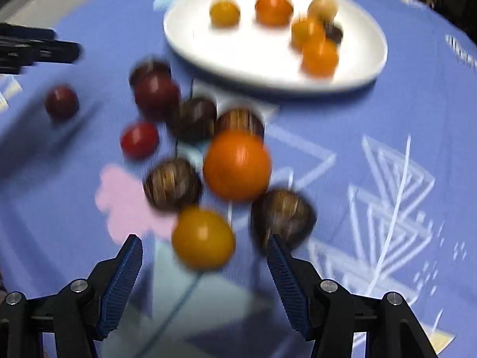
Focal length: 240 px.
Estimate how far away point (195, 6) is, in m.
0.259
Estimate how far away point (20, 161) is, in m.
0.216
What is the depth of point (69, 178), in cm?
19.5
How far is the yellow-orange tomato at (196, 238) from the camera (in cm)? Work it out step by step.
Actual span ≈ 3.8 cm
Endpoints: (172, 230), (234, 251)
Apparent span = √((234 − 172)² + (251 − 230)²) = 65 px
Distance = focal length × actual span / apparent span = 240 × 3.8 / 65 = 14.0 cm
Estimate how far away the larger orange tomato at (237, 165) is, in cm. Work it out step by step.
Actual span ≈ 4.5 cm
Endpoints: (229, 201), (245, 130)
Apparent span = √((245 − 229)² + (201 − 130)²) = 73 px
Distance = focal length × actual span / apparent span = 240 × 4.5 / 73 = 14.8 cm
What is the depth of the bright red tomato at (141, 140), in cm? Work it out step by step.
Actual span ≈ 3.1 cm
Endpoints: (120, 147), (159, 136)
Apparent span = √((159 − 120)² + (147 − 136)²) = 41 px
Distance = focal length × actual span / apparent span = 240 × 3.1 / 41 = 18.1 cm
